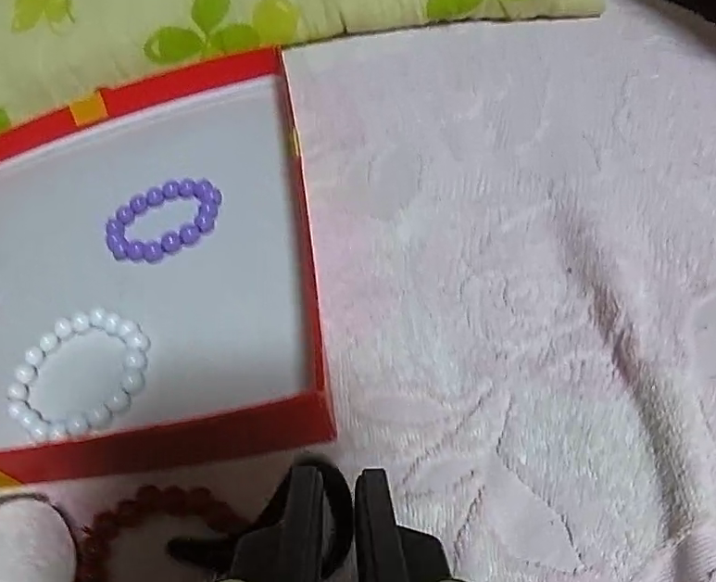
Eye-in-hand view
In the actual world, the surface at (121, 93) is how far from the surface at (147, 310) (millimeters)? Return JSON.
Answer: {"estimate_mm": 198}
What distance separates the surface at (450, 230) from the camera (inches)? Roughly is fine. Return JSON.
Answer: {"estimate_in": 10}
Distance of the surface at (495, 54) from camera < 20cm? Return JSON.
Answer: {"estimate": false}
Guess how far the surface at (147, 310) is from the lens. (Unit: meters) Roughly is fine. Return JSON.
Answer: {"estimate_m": 0.24}
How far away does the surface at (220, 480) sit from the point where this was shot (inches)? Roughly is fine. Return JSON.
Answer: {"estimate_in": 7}
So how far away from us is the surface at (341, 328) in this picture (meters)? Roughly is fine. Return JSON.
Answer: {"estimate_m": 0.22}
